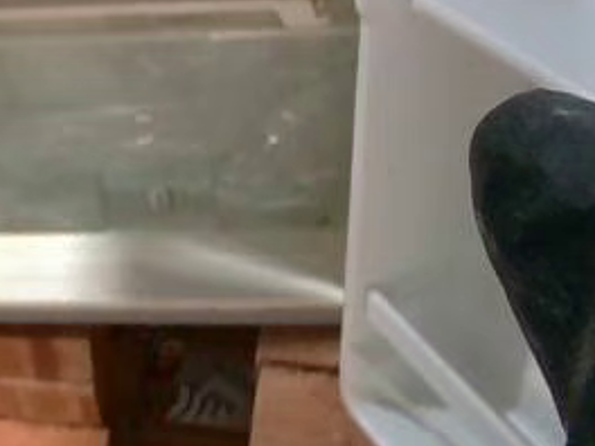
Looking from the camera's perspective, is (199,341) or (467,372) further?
(199,341)

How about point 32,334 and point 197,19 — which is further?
point 32,334

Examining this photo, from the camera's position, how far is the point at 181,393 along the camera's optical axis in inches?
40.38

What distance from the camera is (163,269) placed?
2.732 feet

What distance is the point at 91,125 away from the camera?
781mm

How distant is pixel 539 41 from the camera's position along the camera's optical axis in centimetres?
42.5

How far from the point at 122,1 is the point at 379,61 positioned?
28.9 cm

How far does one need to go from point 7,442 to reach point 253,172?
37.1cm

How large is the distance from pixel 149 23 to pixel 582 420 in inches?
25.64

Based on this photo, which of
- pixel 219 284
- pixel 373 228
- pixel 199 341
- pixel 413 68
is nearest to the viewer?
pixel 413 68

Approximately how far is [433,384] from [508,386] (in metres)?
0.042

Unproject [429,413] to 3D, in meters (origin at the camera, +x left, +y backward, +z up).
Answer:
(-0.079, -0.606, -0.117)

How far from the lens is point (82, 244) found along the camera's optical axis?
0.849m

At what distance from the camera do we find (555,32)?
429mm

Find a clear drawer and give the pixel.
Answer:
(138, 120)

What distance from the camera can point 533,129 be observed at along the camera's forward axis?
0.095 m

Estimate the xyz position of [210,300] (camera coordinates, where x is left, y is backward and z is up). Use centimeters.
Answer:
(7.8, -81.3, -6.8)

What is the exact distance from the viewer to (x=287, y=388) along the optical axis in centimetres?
82.4
